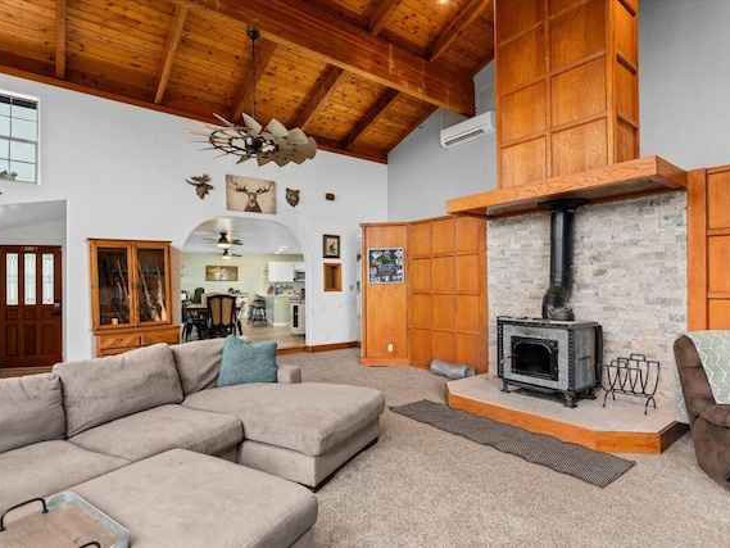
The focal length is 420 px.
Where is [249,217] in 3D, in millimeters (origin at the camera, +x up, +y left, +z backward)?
(921, 1887, -6731)

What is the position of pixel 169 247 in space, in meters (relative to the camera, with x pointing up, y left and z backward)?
(0.37, 2.66, -5.60)

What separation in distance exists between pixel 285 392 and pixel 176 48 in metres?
4.50

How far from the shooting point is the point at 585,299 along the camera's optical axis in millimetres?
4417

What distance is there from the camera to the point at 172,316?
5680 mm

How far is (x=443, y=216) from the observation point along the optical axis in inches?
258

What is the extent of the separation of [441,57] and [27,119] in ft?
18.0

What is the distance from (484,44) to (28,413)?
21.7ft

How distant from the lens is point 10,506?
1.66 meters

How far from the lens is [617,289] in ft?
13.7

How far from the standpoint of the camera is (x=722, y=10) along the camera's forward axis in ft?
13.6

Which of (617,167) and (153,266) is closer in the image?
(617,167)

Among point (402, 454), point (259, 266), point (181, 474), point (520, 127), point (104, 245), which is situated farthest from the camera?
point (259, 266)

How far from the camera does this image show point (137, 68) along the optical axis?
5.42 meters

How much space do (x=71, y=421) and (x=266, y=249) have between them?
33.5 ft

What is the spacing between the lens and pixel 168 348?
3.24 meters

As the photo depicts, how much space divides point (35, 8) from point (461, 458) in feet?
20.3

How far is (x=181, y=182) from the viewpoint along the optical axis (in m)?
6.02

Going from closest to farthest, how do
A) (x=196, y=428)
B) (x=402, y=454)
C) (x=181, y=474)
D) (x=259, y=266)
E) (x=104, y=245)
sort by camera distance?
(x=181, y=474)
(x=196, y=428)
(x=402, y=454)
(x=104, y=245)
(x=259, y=266)

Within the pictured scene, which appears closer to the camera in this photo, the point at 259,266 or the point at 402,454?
the point at 402,454

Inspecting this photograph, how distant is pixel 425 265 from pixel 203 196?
354 centimetres

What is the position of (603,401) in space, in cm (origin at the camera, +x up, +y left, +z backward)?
(-121, -227, -400)

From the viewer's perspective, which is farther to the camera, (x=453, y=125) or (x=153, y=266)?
(x=453, y=125)
